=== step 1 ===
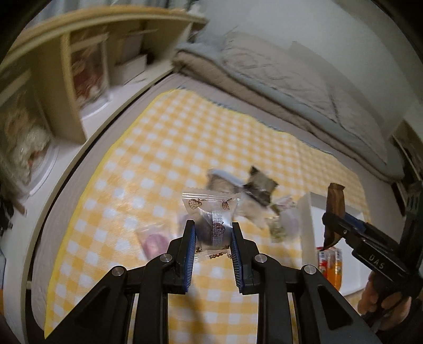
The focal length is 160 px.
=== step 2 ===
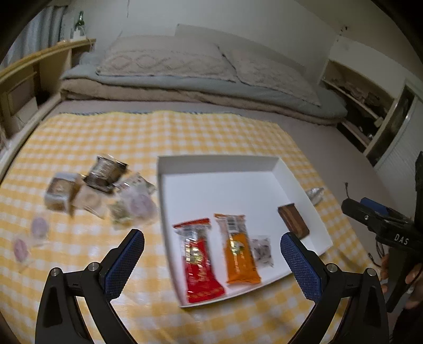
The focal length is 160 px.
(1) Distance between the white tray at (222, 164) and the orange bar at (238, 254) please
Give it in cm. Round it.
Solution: roughly 21 centimeters
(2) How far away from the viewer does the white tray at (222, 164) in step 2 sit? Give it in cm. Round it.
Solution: 38 centimeters, roughly.
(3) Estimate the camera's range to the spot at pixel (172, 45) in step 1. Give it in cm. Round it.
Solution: I'd say 63 centimeters.
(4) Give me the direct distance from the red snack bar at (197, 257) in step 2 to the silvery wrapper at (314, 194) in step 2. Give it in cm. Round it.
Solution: 35 centimeters or so.
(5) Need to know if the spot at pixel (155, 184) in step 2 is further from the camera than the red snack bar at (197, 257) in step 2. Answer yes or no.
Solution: Yes.
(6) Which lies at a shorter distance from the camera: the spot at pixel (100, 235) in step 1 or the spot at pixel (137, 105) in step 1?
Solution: The spot at pixel (100, 235) in step 1 is nearer the lens.
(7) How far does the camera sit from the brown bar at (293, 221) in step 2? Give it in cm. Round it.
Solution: 32 centimeters, roughly.
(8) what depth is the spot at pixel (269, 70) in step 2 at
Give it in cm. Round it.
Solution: I'd say 81 centimeters.
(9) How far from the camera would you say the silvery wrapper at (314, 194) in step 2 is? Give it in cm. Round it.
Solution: Close to 39 centimeters.
